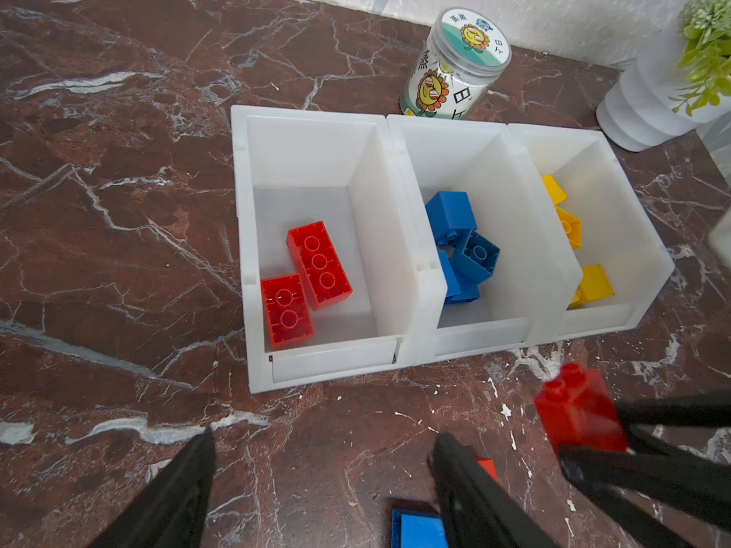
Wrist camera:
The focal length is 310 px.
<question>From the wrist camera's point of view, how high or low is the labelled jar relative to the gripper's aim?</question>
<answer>12.4 centimetres up</answer>
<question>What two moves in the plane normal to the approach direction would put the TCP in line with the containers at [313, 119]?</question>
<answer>0.4 centimetres to the left, then 8.0 centimetres up</answer>
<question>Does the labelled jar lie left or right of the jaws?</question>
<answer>right</answer>
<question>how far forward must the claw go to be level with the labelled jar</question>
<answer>29.0 centimetres</answer>
